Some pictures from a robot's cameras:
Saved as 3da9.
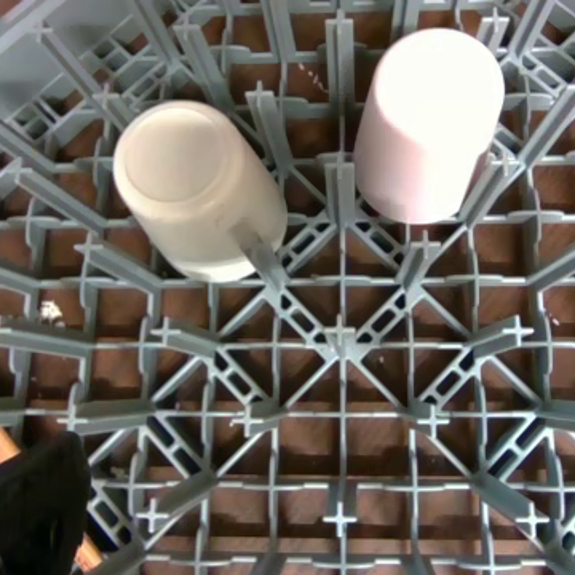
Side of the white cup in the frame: left.
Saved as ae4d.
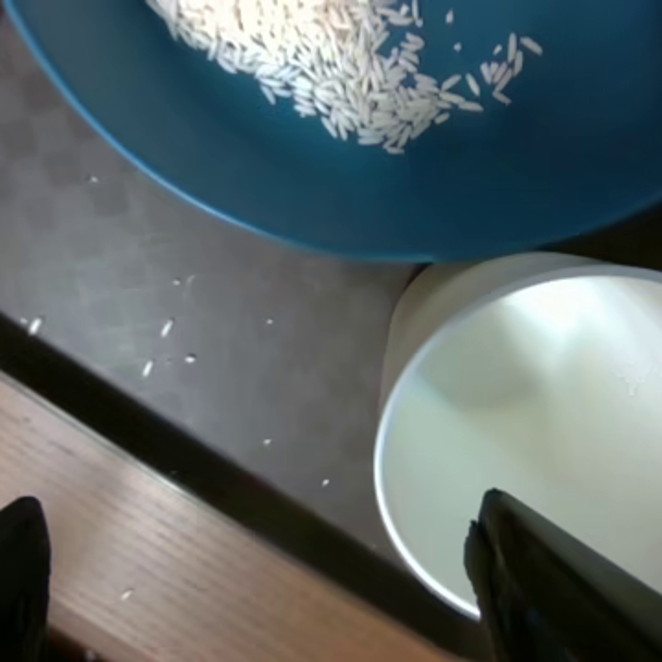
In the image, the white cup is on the right.
